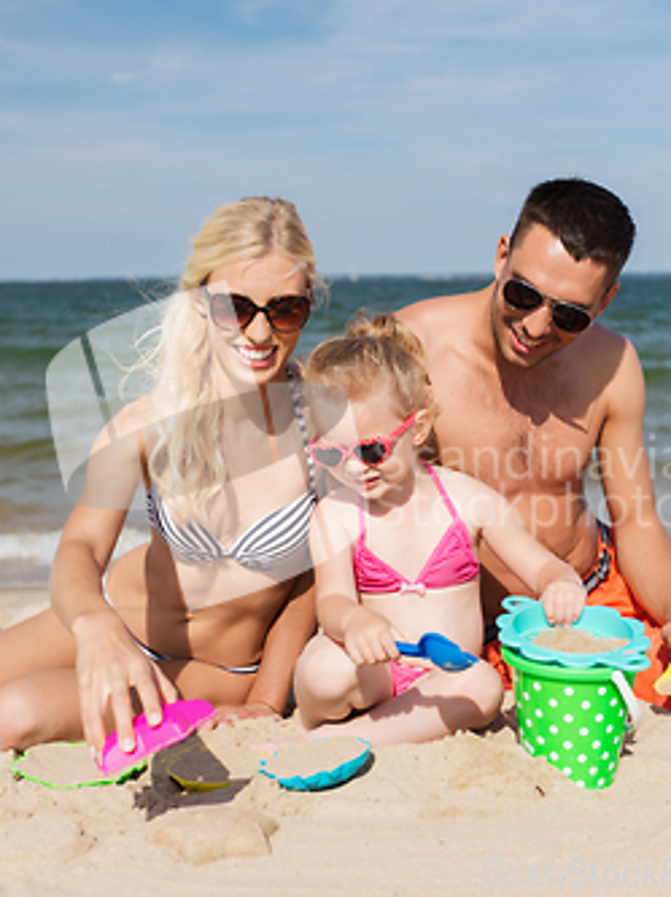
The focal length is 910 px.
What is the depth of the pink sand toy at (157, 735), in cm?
212.5
